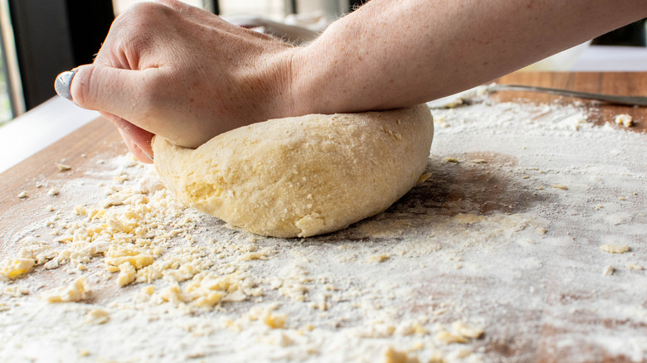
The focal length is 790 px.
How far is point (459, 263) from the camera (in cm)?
50.4
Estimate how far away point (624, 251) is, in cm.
51.4
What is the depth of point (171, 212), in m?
0.599
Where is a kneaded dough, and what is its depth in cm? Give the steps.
Pixel: (302, 170)
Opposite edges: (167, 185), (426, 155)
Size in the image = √((426 - 167)² + (185 - 155)²) = 261 px
Actual size ≈ 18.0 cm
Distance from the camera = focal length × actual size / size in the image = 790 × 18.0 / 261 = 54.5 cm
